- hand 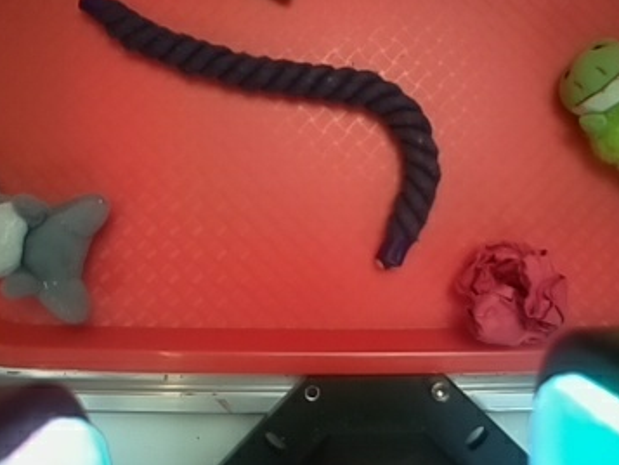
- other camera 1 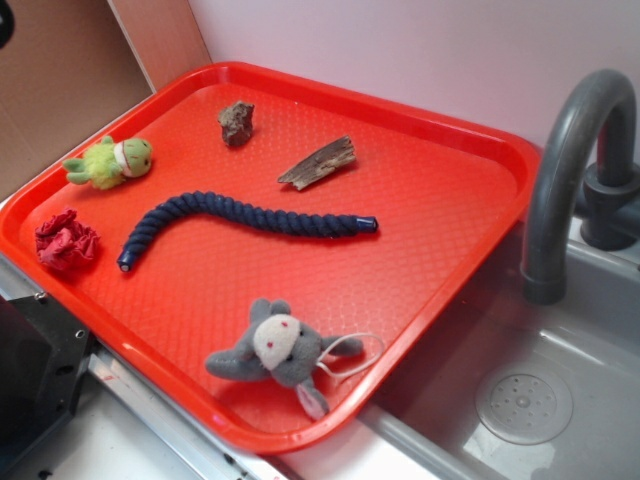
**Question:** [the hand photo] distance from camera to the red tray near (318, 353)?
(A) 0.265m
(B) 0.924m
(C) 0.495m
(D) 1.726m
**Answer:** A

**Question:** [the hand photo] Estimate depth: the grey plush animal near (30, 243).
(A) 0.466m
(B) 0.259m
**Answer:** B

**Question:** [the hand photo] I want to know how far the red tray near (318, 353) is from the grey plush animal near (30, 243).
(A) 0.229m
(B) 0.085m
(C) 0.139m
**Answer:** C

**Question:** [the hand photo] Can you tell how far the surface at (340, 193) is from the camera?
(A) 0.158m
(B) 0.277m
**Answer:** B

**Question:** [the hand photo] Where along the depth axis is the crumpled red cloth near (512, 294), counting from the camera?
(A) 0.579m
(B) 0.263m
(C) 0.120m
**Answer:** B

